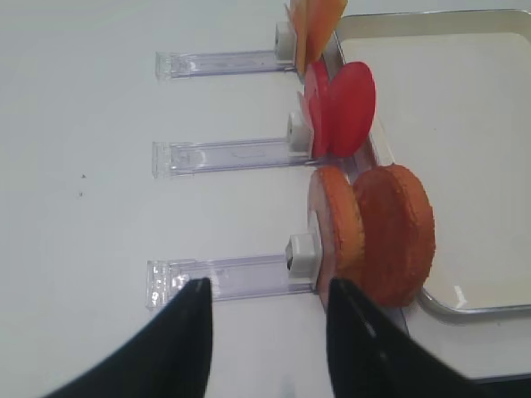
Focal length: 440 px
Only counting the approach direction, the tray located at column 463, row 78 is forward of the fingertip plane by 0.391 meters.
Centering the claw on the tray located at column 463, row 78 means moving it 0.218 meters right and 0.013 meters up.
